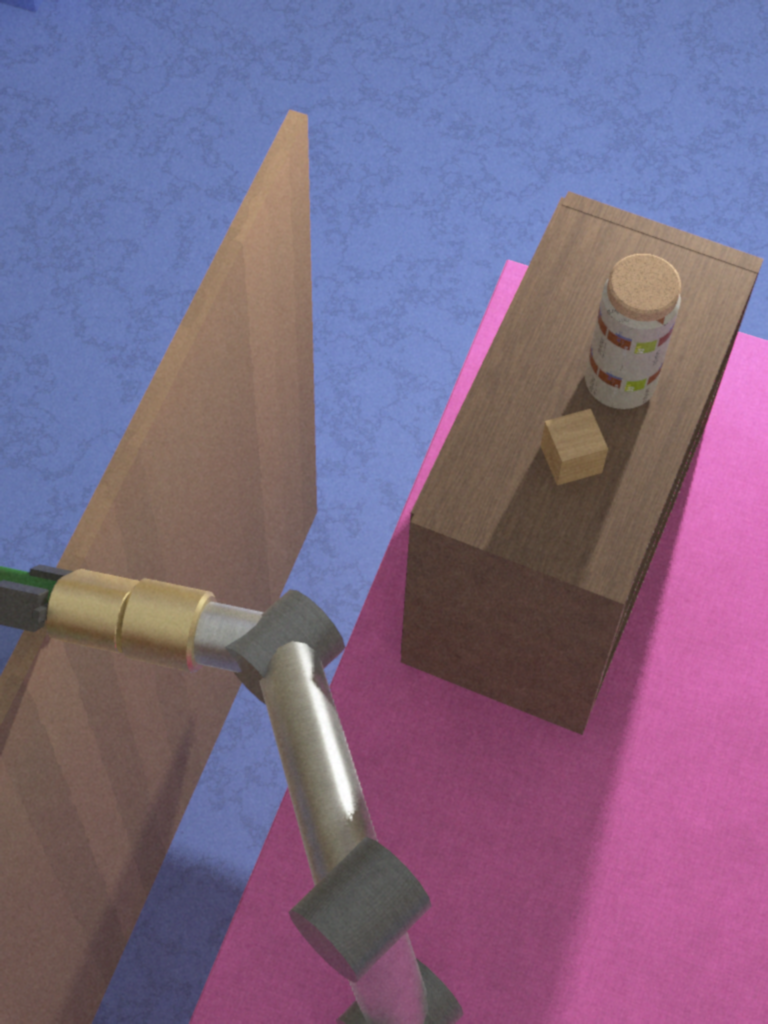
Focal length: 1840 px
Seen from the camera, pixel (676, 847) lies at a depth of 1.65 m.
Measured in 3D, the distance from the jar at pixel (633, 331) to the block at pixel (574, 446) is 0.11 m.
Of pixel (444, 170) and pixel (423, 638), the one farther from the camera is pixel (444, 170).
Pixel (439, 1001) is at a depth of 1.43 m.
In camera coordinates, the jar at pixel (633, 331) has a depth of 1.43 m.
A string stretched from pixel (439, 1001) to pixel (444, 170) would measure 1.77 m.
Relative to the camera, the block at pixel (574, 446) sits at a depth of 1.47 m.
